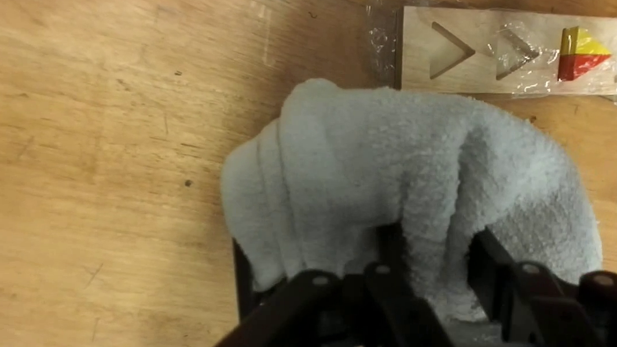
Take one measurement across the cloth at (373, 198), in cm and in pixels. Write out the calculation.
Physical size ≈ 14.7 cm
Endpoints: (222, 181), (596, 225)
Size in pixels = √((596 − 222)² + (225 − 181)²) = 377 px
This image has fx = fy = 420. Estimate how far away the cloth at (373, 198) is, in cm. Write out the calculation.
Distance = focal length × physical size ÷ size in pixels = 420 × 14.7 ÷ 377 = 16.4 cm
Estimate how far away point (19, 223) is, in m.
0.26
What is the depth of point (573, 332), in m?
0.09
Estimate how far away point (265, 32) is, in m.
0.26
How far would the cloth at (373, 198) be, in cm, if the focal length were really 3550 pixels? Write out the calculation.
Distance = focal length × physical size ÷ size in pixels = 3550 × 14.7 ÷ 377 = 138.4 cm
